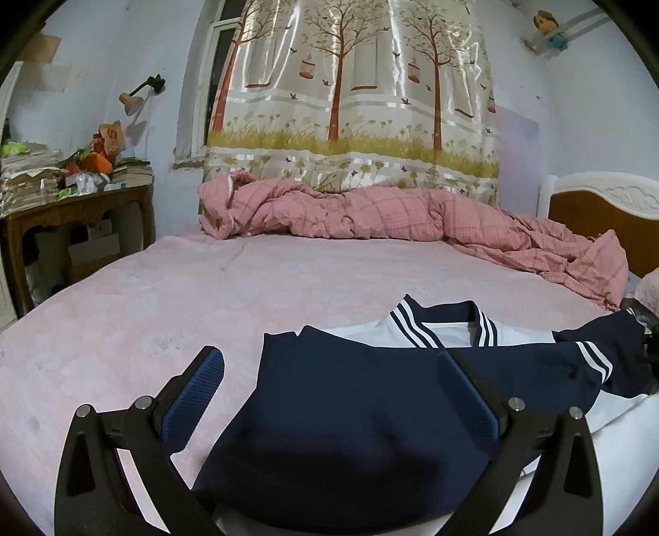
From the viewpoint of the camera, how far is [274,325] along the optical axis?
35.0cm

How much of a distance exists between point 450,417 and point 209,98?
170.1 centimetres

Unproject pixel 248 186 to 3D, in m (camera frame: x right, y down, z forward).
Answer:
(-0.285, -0.316, 0.847)

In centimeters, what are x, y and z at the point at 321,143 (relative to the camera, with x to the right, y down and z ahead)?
(-2.4, -62.5, 109.7)

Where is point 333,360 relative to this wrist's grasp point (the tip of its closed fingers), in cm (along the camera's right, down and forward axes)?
(0.7, 5.2, 11.5)

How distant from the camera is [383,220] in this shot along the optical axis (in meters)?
0.87

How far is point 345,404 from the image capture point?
0.651 feet

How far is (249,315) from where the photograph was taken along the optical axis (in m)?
0.37

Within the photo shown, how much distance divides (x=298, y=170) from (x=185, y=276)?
0.82 metres

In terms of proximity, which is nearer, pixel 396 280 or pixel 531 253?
pixel 396 280

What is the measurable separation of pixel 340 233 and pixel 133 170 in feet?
3.68

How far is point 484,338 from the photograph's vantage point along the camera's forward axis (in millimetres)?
309

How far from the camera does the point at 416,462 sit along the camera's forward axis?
142mm

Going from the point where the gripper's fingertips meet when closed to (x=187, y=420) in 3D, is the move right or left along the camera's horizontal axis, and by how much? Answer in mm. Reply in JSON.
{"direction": "left", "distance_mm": 50}

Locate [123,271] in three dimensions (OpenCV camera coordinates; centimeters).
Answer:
(-51.1, -0.9, 48.4)

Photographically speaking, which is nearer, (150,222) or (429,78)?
(429,78)

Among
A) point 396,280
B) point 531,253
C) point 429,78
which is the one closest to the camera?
point 396,280

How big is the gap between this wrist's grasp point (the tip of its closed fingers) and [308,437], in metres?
0.10

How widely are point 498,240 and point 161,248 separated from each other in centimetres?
113.8

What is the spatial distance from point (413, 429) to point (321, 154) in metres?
1.17

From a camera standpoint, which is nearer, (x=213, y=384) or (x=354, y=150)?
(x=213, y=384)

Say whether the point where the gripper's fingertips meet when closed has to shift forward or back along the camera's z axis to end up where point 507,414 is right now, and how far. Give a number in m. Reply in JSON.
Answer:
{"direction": "back", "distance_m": 0.074}

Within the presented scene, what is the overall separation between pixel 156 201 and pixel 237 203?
0.80 meters

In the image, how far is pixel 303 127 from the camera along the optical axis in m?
1.05

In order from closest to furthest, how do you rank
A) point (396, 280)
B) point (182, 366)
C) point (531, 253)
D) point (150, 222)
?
point (182, 366)
point (396, 280)
point (531, 253)
point (150, 222)

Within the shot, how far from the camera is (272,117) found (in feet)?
3.18

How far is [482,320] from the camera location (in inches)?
13.46
